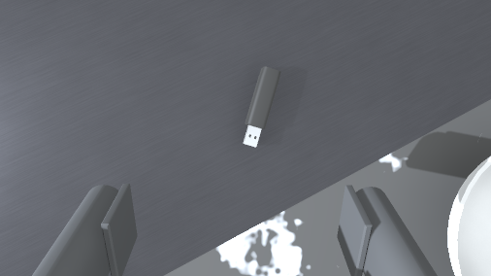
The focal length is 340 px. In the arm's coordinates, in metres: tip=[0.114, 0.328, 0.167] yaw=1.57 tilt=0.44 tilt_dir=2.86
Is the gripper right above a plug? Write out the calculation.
Plug: at (261, 104)
Where the gripper would land: (217, 170)
Error right in the image ≈ 0.025 m
Error up in the image ≈ 0.041 m
Image right, in the arm's axes = (cos(yaw), sin(yaw)) = (cos(1.57), sin(1.57)) = (0.001, 1.000)
Image up, in the arm's axes = (-sin(yaw), cos(yaw)) = (-1.000, 0.001)
Move = error right × image right + error up × image up = 0.025 × (0.001, 1.000) + 0.041 × (-1.000, 0.001) = (-0.041, 0.025) m
New position = tip + move = (0.114, 0.328) + (-0.041, 0.025) = (0.073, 0.353) m
Distance to move = √((-0.041)² + 0.025²) = 0.048 m
Lined up (within 0.02 m)? 0.048 ≥ 0.02, so no
